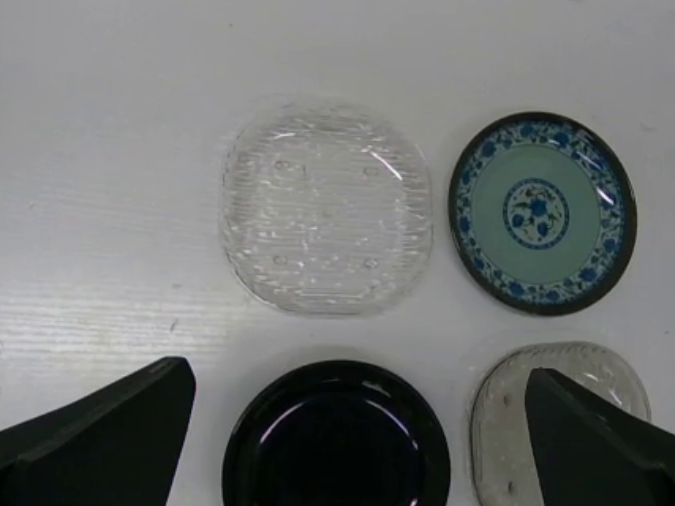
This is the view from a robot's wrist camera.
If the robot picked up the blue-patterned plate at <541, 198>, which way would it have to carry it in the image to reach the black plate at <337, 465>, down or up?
Down

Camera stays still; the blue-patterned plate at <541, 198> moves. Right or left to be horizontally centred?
Left

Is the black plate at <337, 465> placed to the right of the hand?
No

